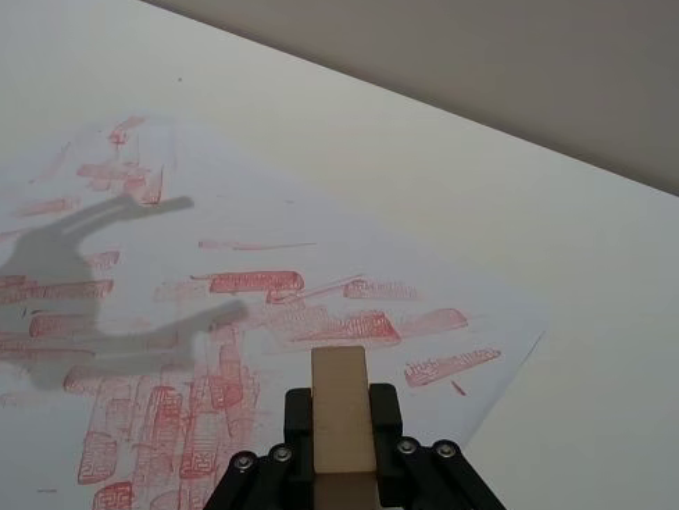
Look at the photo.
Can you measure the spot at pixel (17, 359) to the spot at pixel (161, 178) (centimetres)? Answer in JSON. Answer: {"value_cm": 12.8}
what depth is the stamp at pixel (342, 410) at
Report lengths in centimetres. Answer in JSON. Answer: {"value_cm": 15.6}
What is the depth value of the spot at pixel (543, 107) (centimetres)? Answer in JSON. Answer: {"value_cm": 35.2}
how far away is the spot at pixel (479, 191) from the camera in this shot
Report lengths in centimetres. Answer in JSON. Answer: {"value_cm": 31.0}
